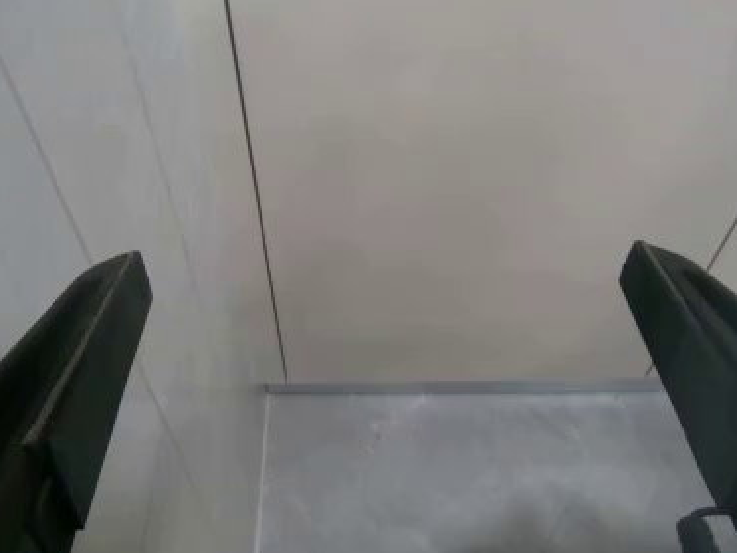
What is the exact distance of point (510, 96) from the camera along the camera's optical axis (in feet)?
1.605

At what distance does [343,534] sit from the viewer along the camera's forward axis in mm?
720

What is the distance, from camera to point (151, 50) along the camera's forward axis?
15.75 inches

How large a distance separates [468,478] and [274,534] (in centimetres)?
23.9

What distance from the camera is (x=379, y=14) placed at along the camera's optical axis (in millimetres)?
440

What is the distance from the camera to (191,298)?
18.54 inches

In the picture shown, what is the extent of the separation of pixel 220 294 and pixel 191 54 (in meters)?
0.199

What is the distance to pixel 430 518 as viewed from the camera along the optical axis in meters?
0.739

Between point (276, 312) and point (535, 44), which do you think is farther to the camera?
point (276, 312)

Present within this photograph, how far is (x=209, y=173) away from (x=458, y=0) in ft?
0.738

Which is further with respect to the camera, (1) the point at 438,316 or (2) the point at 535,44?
(1) the point at 438,316

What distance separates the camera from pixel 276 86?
1.543 ft

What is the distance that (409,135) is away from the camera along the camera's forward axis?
1.661 feet

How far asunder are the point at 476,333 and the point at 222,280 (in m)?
0.274

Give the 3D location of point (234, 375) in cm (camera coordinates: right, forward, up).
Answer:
(-13.0, 61.5, -9.6)

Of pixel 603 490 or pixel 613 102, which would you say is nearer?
pixel 613 102

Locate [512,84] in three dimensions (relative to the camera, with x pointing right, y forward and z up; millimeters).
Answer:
(105, 483, 141)
